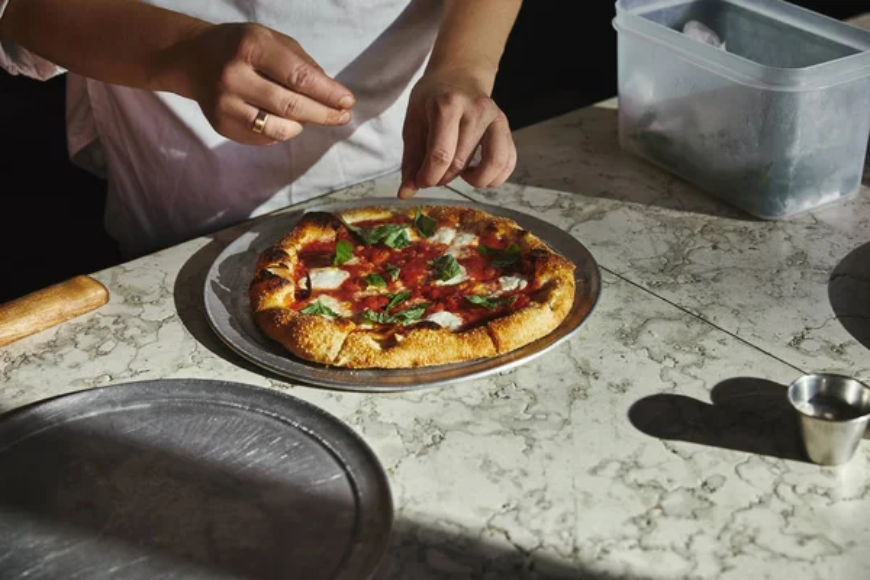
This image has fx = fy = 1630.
The camera is separated from the pizza at pixel (409,287) by 1.40 metres.
Relative to the camera, the spot at (5,366) sits at a depth of 1.33 metres.
Of the spot at (303,183) and the round metal pizza pan at pixel (376,380), the one farther from the camera is the spot at (303,183).
